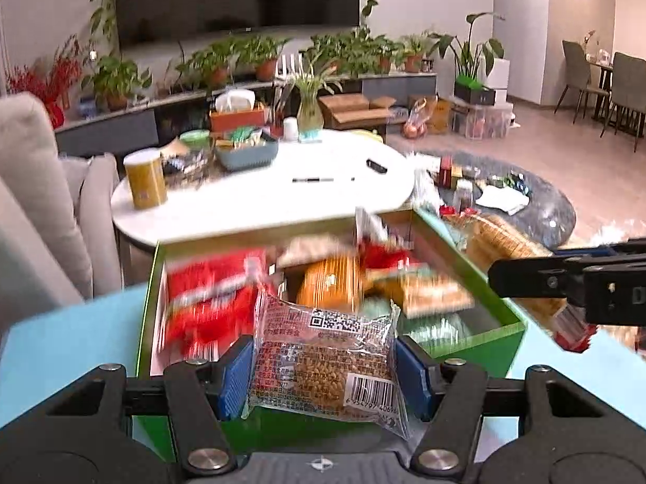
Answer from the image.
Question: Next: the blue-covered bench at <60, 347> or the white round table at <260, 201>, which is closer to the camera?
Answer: the blue-covered bench

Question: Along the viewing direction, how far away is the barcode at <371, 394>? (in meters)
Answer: 0.133 m

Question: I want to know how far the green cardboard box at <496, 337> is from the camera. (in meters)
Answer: 0.252 m

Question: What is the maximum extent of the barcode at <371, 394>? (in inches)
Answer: 0.7 in

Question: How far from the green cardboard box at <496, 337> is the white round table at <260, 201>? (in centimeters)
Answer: 64.7 cm

